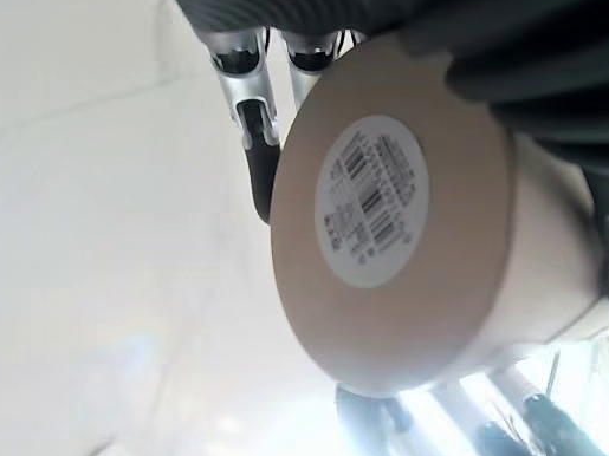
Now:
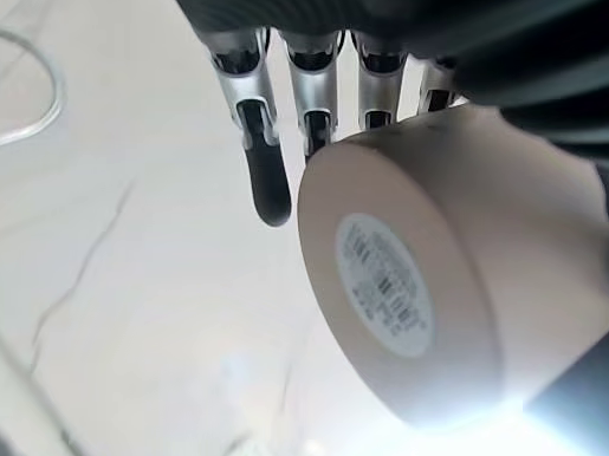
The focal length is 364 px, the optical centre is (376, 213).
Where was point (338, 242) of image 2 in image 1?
moved
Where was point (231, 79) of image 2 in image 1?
on the gripper
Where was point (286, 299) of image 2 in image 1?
[171, 285]
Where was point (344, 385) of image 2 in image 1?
[235, 377]
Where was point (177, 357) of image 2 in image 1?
[25, 352]
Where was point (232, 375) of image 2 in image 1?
[96, 370]
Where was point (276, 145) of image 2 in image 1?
on the gripper
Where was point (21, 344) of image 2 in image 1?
out of view
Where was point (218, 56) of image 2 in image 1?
on the gripper
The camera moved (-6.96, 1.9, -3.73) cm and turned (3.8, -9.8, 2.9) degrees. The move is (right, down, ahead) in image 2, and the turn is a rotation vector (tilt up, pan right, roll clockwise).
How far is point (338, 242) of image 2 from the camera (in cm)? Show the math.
Match in image 1: it moved, so can't triangulate
Depth ~ 11.4 cm
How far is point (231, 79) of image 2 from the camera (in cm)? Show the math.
Match in image 1: it moves with the camera, so can't triangulate
Depth ~ 11.5 cm
